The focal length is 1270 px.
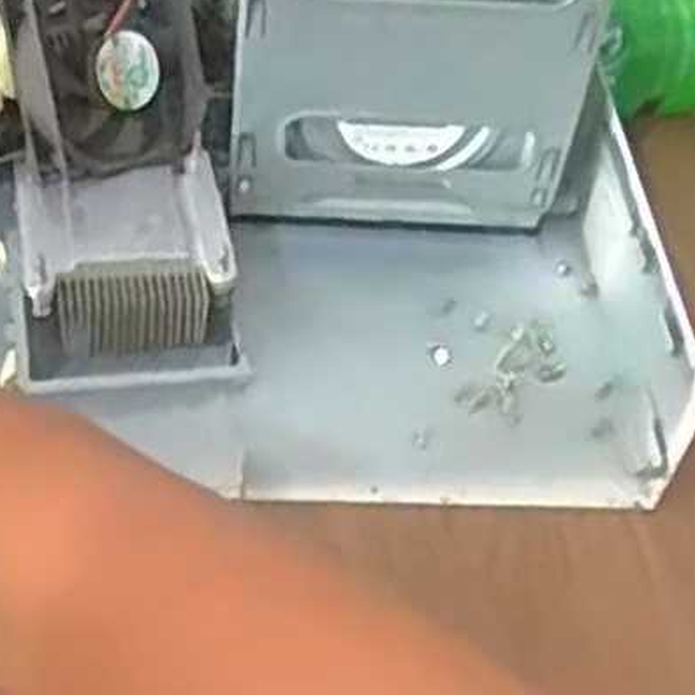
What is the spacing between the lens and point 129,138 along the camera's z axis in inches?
20.85

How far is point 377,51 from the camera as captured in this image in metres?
0.518

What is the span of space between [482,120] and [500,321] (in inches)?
3.39

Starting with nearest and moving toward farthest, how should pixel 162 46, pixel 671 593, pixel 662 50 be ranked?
pixel 671 593 < pixel 162 46 < pixel 662 50

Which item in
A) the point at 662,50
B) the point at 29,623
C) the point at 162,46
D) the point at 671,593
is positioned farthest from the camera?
the point at 662,50

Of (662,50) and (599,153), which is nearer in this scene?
(599,153)

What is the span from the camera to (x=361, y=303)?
0.554m

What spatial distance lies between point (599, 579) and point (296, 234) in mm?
206

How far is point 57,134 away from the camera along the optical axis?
50.8cm

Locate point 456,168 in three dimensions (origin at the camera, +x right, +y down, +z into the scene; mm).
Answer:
(48, -79, 564)

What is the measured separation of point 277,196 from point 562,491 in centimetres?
17.8

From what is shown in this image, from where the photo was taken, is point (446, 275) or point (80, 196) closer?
point (80, 196)

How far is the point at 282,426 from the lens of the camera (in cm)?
49.8

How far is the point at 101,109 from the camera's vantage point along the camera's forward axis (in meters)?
0.515

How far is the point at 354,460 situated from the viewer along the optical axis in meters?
0.492

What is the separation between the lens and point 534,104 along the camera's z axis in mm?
539

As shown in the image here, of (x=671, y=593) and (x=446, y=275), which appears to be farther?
(x=446, y=275)

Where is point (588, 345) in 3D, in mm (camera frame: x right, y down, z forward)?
(102, -1, 548)

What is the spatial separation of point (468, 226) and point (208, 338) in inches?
5.75

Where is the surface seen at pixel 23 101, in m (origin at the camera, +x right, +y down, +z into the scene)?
(-0.131, -0.100, 0.506)

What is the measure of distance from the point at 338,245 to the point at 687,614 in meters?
0.218

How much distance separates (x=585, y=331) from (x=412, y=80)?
0.428ft

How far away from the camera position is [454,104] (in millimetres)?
539
